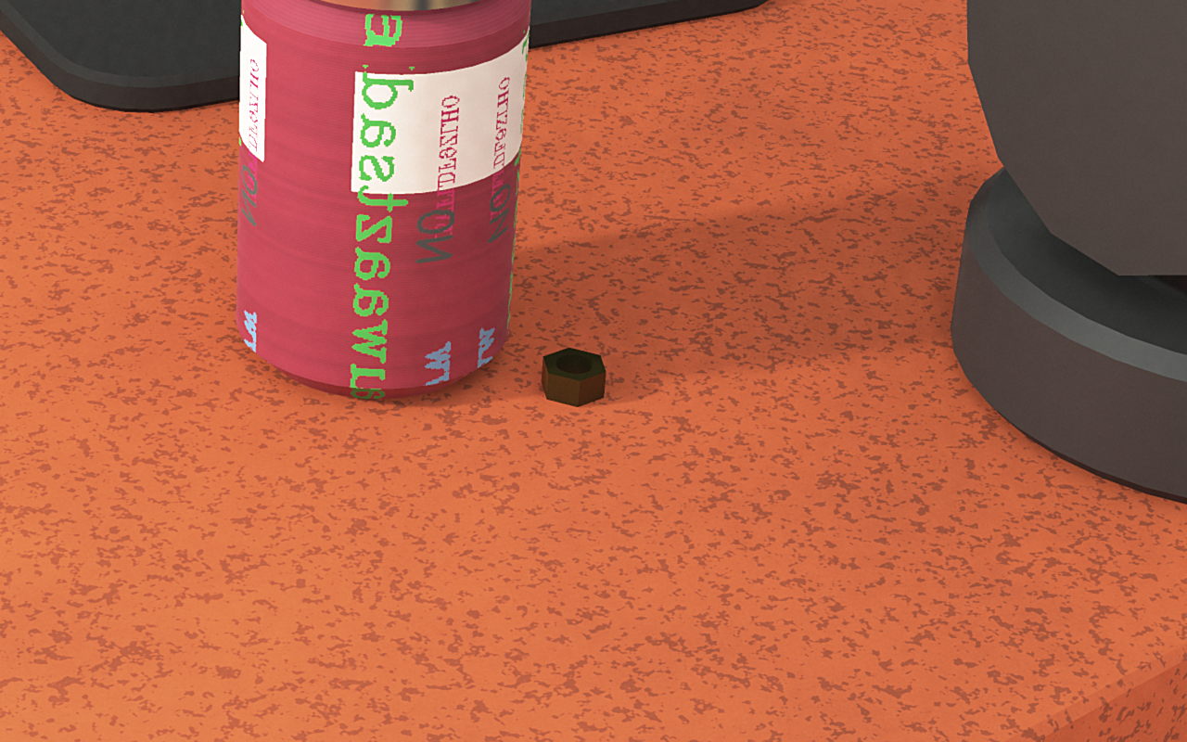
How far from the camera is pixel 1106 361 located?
0.662 meters

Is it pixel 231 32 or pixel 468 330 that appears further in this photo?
pixel 231 32

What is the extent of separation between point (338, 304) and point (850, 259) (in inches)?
5.81

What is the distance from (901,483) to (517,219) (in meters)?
0.139

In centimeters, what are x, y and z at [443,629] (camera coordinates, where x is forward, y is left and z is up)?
(61.2, 2.9, -5.0)

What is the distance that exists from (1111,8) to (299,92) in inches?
6.58

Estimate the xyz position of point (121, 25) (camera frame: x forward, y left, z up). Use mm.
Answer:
(821, 123, 90)

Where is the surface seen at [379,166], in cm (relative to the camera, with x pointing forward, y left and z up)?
(65.1, 4.4, 4.2)

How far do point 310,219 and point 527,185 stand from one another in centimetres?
12.8

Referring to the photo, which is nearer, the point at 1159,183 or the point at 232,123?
the point at 1159,183

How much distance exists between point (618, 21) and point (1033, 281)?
21.4cm

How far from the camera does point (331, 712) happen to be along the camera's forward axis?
586 millimetres

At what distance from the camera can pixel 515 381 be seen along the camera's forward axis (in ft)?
2.284

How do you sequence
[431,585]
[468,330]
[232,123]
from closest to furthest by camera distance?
1. [431,585]
2. [468,330]
3. [232,123]

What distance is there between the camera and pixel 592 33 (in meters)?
0.857

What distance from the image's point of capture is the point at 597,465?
2.193ft

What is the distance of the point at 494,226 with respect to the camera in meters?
0.674

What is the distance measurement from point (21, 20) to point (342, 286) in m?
0.197

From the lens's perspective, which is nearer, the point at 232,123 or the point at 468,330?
the point at 468,330

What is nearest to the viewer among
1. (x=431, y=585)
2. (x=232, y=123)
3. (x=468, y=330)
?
(x=431, y=585)

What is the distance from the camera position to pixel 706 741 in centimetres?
58.6

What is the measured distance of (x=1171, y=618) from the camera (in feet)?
2.078

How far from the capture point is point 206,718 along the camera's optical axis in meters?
0.581
